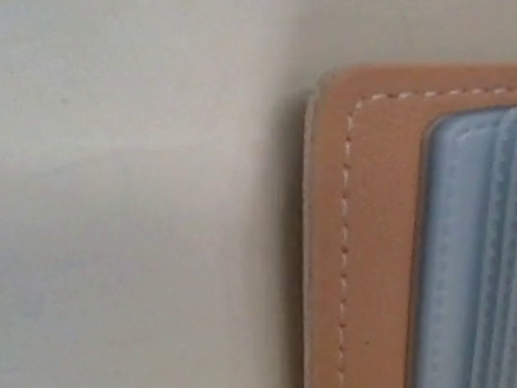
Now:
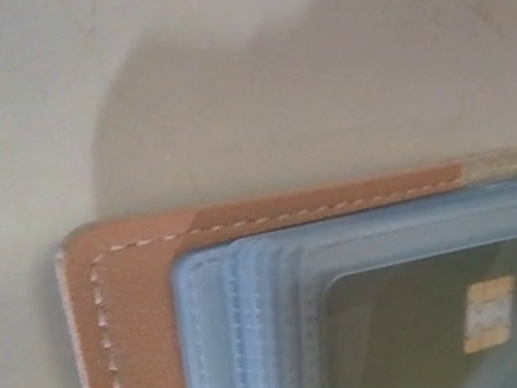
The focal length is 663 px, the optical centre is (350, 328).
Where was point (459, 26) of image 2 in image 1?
out of view
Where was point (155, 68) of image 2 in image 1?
out of view
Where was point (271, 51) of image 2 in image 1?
out of view
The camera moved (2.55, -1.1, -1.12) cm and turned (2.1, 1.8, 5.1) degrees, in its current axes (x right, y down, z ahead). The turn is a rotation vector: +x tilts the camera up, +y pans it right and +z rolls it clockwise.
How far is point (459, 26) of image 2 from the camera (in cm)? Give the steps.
Same point in image 1: out of view, so can't triangulate
Depth by eye ≈ 9.5 cm
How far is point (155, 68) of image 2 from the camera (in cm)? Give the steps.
Same point in image 1: out of view, so can't triangulate
Depth by eye ≈ 7.6 cm
